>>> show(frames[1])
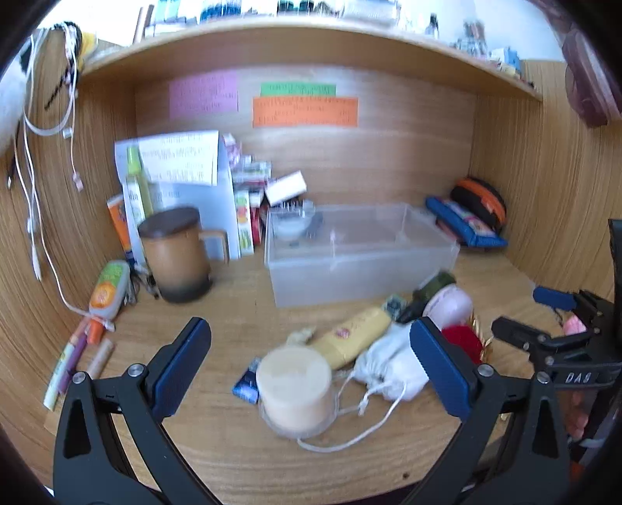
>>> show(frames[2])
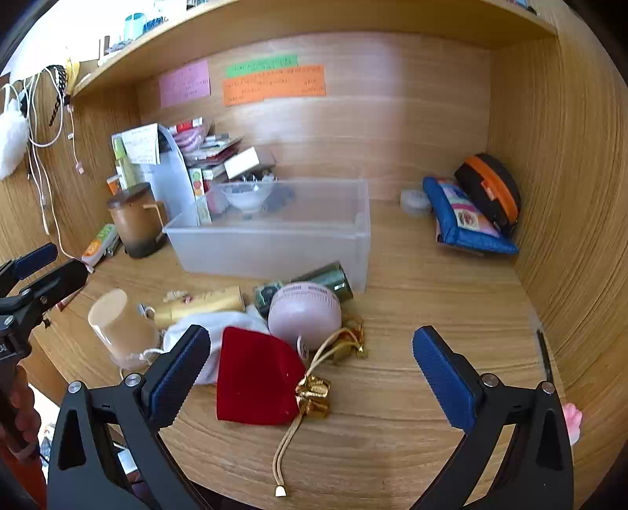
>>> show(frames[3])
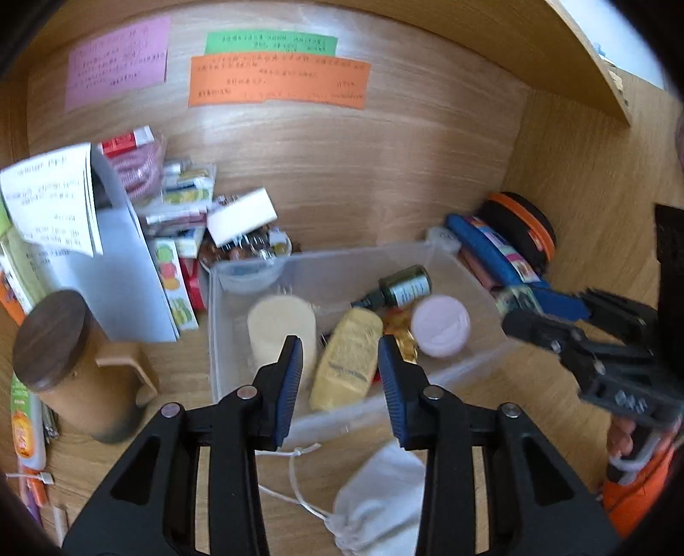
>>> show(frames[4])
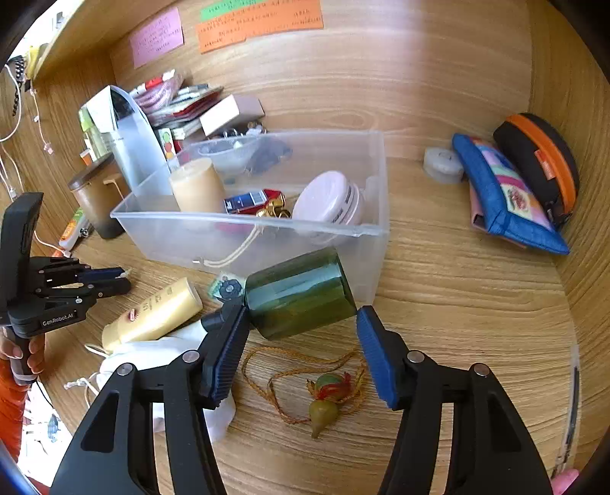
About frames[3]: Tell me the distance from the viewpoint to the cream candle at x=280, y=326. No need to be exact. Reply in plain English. The distance between the camera and the cream candle at x=280, y=326 comes out to 19 cm.
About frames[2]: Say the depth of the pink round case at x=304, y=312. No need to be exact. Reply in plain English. Measured from the camera, the pink round case at x=304, y=312 is 18 cm away.
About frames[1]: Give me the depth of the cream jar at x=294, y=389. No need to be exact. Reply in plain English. The estimated depth of the cream jar at x=294, y=389 from the camera is 14 cm.
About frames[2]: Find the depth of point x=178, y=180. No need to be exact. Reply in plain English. From where the picture was taken, point x=178, y=180 is about 39 cm away.
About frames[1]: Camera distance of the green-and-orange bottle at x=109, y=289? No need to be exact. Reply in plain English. From the lens, the green-and-orange bottle at x=109, y=289 is about 25 cm away.
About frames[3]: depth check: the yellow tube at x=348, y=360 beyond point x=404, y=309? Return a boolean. false
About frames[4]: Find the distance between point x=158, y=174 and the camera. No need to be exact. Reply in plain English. The distance from the camera to point x=158, y=174 is 24 cm.
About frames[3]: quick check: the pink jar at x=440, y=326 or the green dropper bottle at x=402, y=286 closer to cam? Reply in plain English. Comparing how far the pink jar at x=440, y=326 and the green dropper bottle at x=402, y=286 are from the camera, the nearer is the pink jar.
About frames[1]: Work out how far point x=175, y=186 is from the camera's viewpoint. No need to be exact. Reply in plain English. The camera is separated from point x=175, y=186 by 33 cm.
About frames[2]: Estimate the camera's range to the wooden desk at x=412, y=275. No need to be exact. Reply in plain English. Along the camera's viewing axis, the wooden desk at x=412, y=275 is 29 cm out.
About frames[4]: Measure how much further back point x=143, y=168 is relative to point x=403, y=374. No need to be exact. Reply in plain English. From the camera, point x=143, y=168 is more distant than point x=403, y=374 by 25 cm.
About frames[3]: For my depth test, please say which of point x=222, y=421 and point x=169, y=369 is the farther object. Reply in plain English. Checking point x=222, y=421 against point x=169, y=369, the farther from the camera turns out to be point x=169, y=369.
